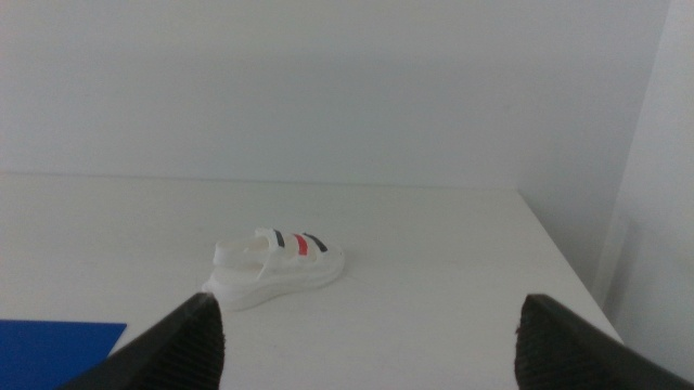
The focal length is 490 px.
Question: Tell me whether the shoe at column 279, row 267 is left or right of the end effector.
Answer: Left

